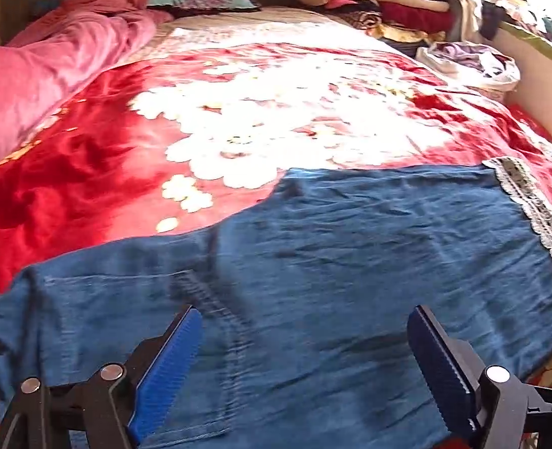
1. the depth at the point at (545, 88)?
108.7cm
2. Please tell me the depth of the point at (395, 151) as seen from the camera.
33.6cm
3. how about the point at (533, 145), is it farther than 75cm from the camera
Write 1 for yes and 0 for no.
0
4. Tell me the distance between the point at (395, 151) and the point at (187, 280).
27.2cm
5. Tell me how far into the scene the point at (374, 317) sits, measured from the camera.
18.4cm
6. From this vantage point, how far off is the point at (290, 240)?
21.6cm
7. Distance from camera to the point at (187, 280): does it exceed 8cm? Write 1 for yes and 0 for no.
1
